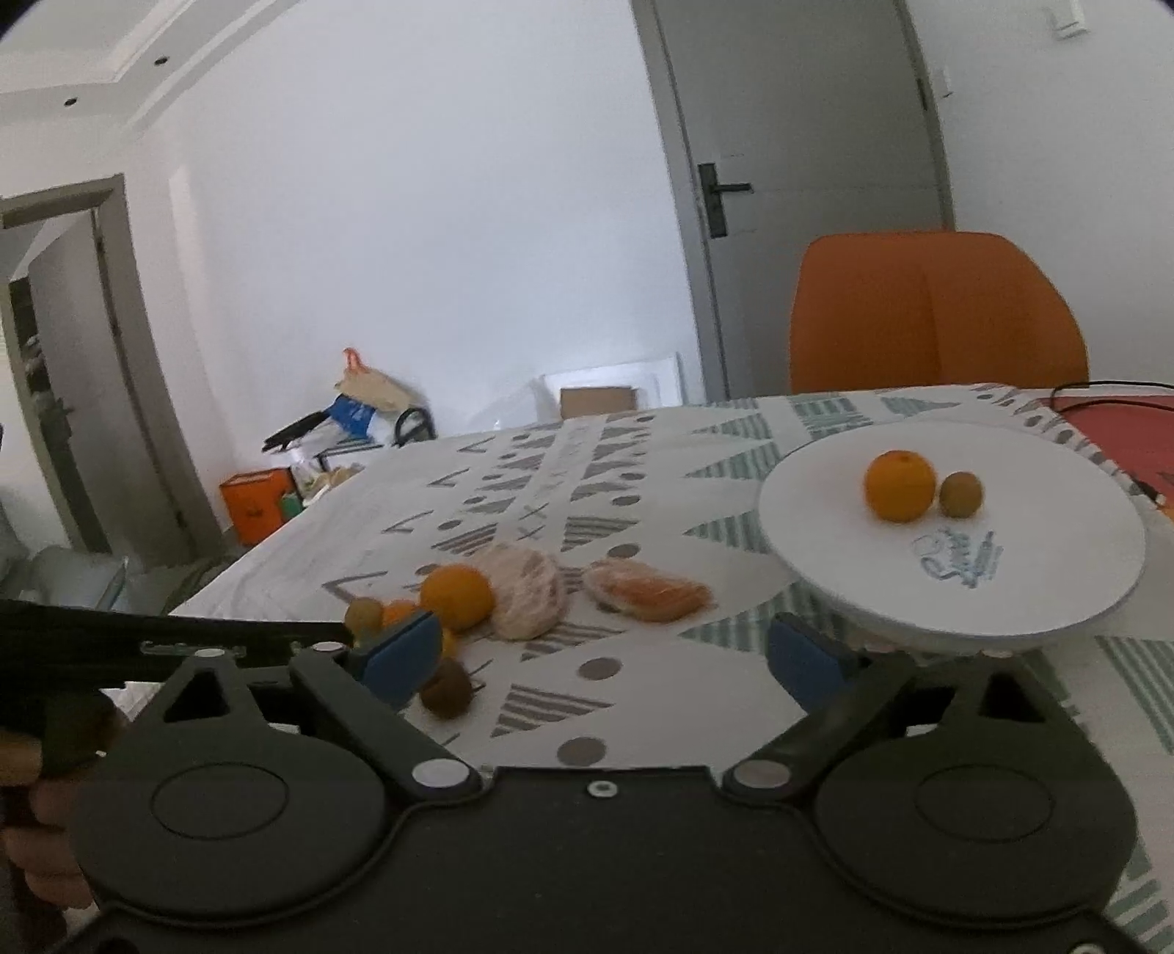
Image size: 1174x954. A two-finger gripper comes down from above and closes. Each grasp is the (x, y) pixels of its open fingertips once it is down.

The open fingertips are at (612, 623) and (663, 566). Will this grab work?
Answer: Yes

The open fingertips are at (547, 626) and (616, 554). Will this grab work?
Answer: No

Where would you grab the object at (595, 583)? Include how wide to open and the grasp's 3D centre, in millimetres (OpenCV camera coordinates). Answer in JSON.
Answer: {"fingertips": [[613, 624], [664, 567]], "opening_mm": 49, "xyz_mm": [19, 55, 272]}

